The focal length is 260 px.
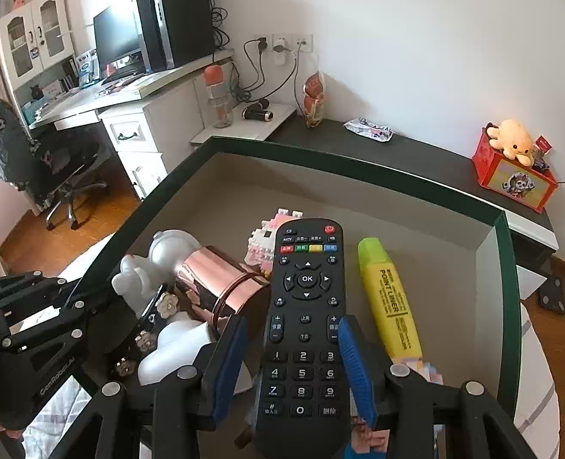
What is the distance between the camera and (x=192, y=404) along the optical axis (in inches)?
2.35

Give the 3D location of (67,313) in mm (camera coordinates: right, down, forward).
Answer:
(-137, 48, 119)

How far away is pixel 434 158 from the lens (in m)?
0.873

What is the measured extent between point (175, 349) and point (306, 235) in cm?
10.4

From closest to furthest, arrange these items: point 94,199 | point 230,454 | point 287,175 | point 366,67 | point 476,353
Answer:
point 230,454, point 476,353, point 287,175, point 366,67, point 94,199

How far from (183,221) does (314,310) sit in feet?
0.492

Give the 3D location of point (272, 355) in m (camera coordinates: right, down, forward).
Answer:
(-0.005, 0.061, 0.117)

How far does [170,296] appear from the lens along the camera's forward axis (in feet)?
0.480

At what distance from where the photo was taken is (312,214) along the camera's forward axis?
24.0 cm

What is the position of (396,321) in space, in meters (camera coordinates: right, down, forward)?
(0.069, 0.055, 0.143)

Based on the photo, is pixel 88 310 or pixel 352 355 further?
pixel 88 310

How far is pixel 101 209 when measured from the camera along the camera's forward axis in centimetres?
143.0

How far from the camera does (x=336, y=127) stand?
1.020m

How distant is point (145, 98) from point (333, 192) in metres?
0.834

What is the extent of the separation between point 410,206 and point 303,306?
13.4cm

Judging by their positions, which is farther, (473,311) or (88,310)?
(473,311)

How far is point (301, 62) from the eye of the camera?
0.938 metres

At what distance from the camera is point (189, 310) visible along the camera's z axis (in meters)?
0.154

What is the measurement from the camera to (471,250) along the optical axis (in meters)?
0.200

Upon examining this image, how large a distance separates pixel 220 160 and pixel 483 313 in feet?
0.891

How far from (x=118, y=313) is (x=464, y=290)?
276mm

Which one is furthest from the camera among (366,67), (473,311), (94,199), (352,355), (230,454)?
(94,199)

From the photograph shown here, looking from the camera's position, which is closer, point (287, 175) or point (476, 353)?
point (476, 353)
